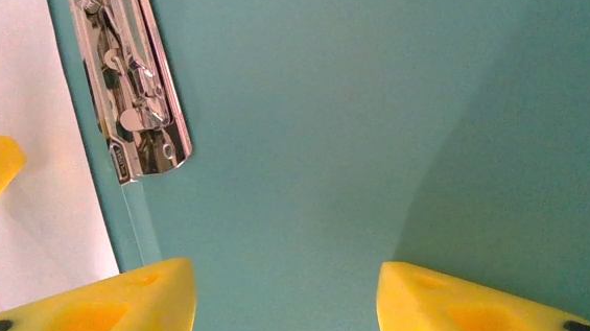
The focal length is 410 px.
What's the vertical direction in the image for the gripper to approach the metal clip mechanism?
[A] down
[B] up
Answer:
B
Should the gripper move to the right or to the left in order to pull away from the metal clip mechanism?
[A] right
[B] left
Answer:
A
